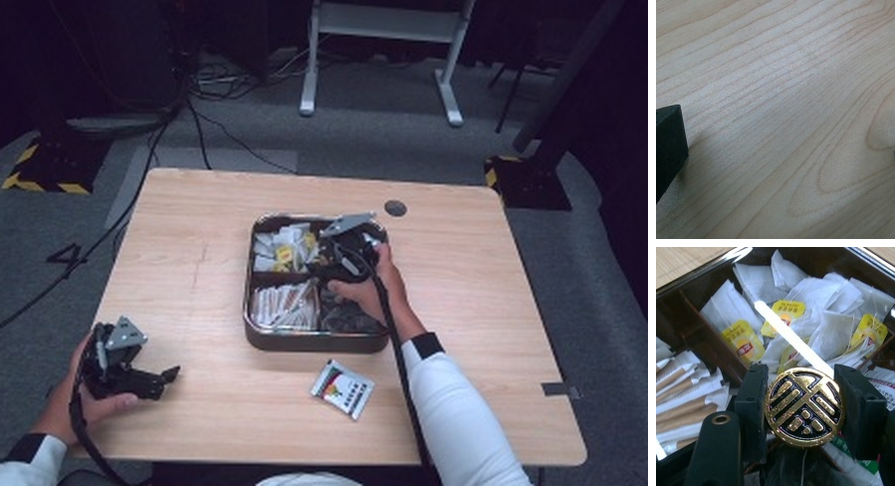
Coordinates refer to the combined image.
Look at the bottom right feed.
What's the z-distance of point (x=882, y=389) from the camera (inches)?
5.8

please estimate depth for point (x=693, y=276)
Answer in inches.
6.2

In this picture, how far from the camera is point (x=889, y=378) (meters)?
0.156

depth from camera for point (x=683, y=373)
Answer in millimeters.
148

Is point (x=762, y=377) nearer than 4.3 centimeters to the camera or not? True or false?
False.

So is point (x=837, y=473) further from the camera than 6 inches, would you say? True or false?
False.

